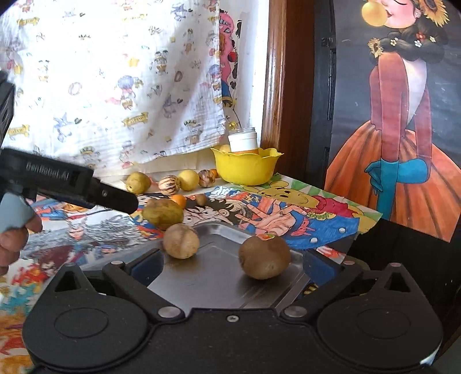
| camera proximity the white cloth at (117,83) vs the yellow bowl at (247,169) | The white cloth. |
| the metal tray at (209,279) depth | 246 millimeters. |
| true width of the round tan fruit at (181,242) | 50 millimeters. |
